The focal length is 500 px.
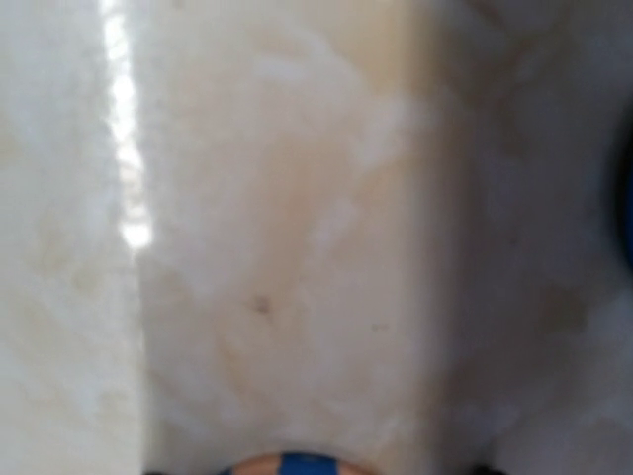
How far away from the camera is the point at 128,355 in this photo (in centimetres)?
8.2

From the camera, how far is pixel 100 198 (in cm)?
7.2

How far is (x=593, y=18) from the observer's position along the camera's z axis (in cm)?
6.3

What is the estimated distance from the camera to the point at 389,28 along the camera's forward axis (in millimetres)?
64

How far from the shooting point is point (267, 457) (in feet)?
0.291

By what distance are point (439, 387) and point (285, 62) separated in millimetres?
58

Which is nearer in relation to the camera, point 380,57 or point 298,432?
point 380,57

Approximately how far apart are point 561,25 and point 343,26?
3.1 cm

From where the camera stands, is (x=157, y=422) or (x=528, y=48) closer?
(x=528, y=48)

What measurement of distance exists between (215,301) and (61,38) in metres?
0.045

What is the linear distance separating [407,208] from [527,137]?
0.81 inches

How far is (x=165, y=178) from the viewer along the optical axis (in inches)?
2.81

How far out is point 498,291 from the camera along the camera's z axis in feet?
0.254

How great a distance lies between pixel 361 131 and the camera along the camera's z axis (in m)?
0.069

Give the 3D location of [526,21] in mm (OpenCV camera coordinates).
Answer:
(30, -30, 63)

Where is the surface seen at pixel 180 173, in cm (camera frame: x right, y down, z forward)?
(-1.9, -0.9, 7.1)

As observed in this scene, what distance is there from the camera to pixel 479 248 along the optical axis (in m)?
0.075

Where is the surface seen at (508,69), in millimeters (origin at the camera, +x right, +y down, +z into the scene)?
(28, -24, 66)

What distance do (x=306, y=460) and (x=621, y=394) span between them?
0.061 meters
